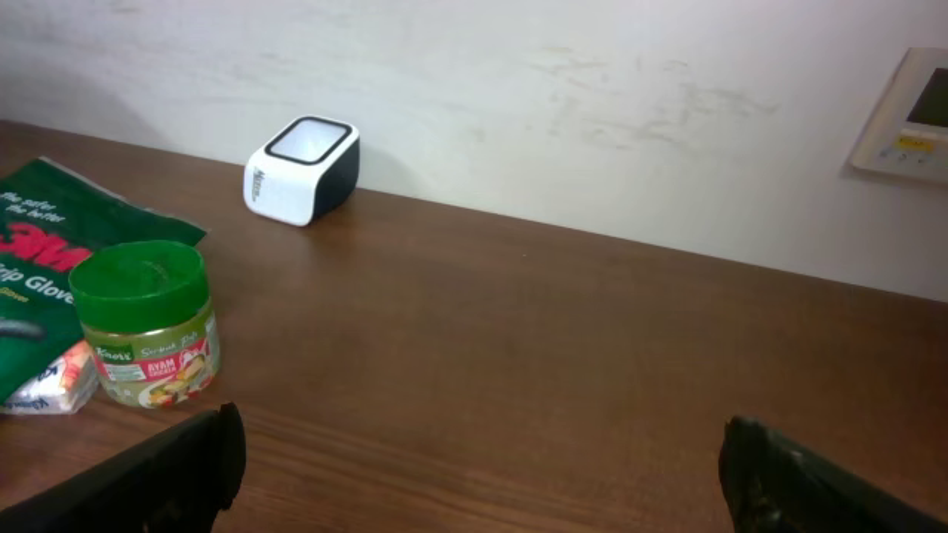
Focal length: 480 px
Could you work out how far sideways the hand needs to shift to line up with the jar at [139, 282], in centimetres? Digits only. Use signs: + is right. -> -18.6
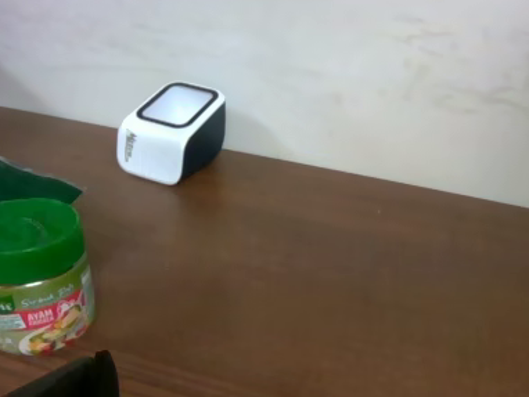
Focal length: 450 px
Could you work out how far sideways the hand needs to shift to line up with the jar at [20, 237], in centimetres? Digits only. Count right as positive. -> -18.6
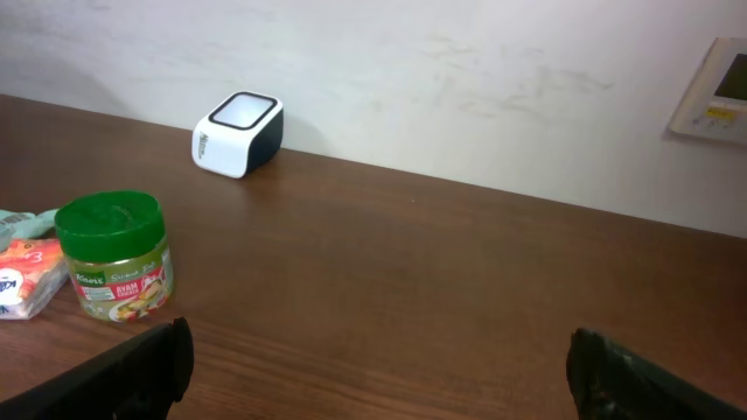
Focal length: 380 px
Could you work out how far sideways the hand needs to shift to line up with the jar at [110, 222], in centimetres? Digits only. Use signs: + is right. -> -18.6
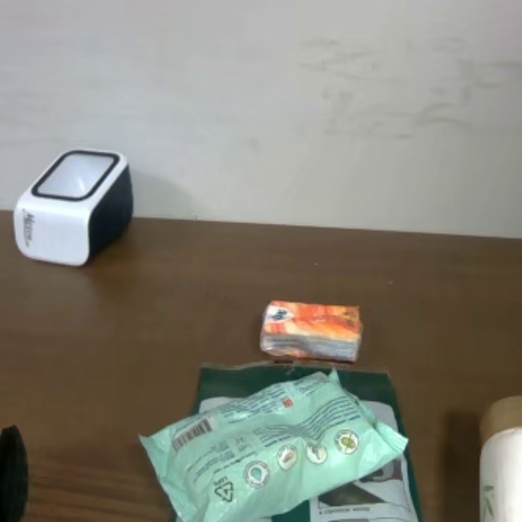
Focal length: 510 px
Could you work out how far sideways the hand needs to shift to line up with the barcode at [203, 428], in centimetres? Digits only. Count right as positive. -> -3.6
